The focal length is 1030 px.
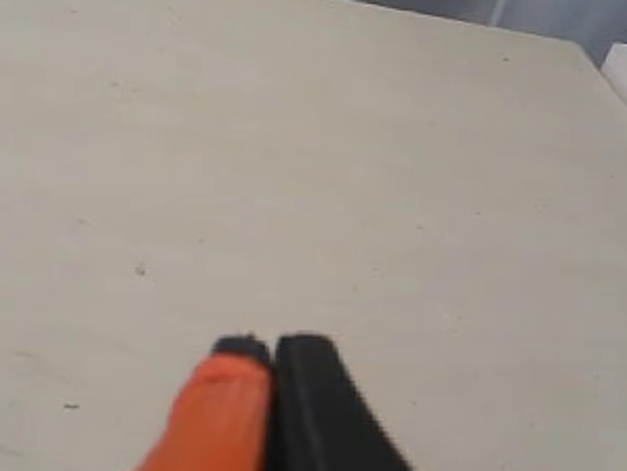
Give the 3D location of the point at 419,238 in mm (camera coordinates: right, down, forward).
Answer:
(50, 1, 490)

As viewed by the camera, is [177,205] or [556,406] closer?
[556,406]

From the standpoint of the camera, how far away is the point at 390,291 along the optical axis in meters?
0.45

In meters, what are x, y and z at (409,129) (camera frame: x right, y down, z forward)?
(0.053, -0.059, 0.572)

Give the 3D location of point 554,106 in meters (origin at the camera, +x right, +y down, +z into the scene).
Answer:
(0.150, -0.081, 0.645)

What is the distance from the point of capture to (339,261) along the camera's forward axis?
45.9 cm

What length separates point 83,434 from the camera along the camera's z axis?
0.35m

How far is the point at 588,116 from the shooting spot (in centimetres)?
64.4

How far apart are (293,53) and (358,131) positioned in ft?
0.28

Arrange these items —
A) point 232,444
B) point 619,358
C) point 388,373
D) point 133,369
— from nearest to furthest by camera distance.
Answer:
1. point 232,444
2. point 133,369
3. point 388,373
4. point 619,358

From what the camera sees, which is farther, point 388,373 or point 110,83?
point 110,83

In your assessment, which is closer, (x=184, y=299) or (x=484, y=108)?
(x=184, y=299)

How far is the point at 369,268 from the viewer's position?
46.2 centimetres

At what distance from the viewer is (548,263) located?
19.79 inches

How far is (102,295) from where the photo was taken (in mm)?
402

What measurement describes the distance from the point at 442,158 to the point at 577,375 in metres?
0.16

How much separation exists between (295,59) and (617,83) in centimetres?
23.8

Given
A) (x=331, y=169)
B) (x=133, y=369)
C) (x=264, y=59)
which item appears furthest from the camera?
(x=264, y=59)

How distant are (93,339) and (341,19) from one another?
350 mm

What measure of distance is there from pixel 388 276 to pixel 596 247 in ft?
0.42

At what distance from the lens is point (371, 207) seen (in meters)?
0.50

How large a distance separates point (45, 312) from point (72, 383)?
0.04 metres

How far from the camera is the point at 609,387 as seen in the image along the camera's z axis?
0.44 m
